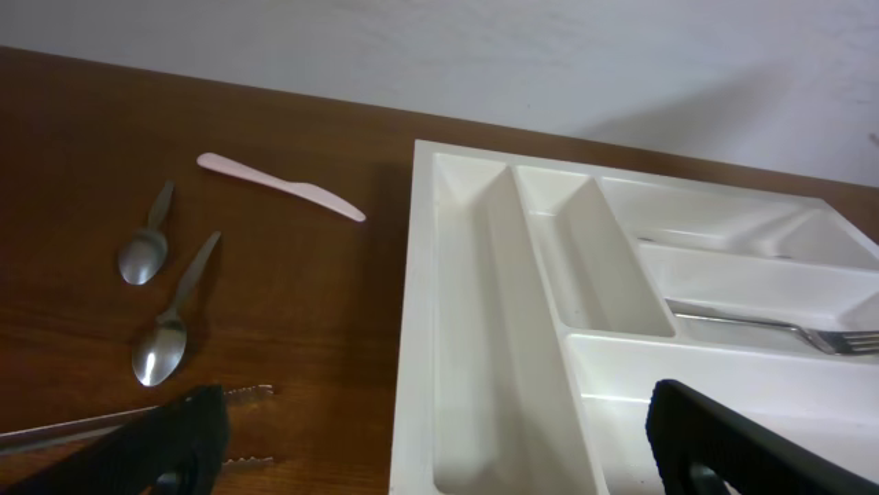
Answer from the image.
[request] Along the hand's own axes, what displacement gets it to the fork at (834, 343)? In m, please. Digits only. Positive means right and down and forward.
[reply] [0.330, 0.162, 0.228]
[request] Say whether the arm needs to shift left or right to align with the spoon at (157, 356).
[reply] left
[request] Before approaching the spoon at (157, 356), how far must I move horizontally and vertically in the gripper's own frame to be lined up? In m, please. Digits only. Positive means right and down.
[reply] [-0.160, 0.093]
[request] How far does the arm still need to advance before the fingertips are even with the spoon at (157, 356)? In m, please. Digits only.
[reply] 0.126
